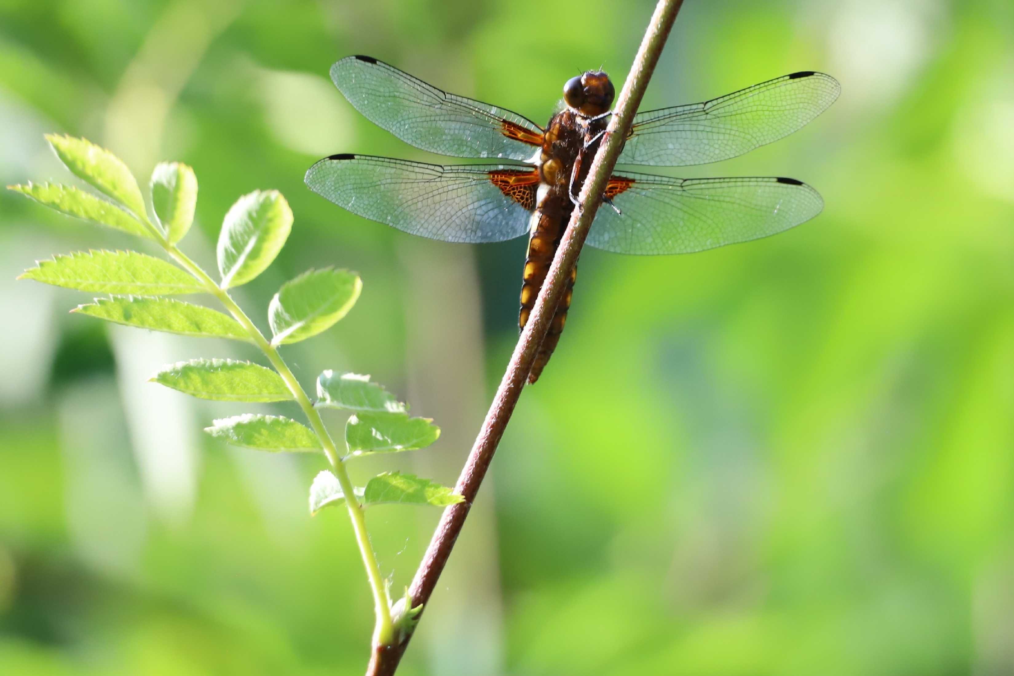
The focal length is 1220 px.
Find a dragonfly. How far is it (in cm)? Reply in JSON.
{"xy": [565, 165], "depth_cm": 15.9}
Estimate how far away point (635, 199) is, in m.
0.171
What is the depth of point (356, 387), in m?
0.097
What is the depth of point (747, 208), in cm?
17.3
